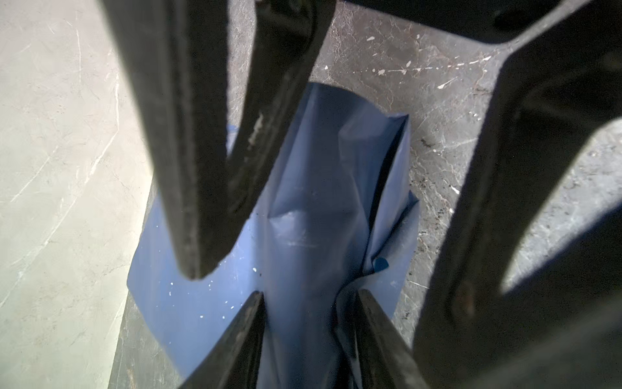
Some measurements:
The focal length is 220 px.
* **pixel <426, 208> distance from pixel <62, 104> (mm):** 549
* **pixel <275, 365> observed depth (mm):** 82
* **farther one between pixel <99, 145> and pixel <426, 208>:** pixel <99, 145>
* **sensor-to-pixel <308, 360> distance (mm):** 79
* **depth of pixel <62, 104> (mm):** 359
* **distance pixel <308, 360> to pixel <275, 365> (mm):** 14
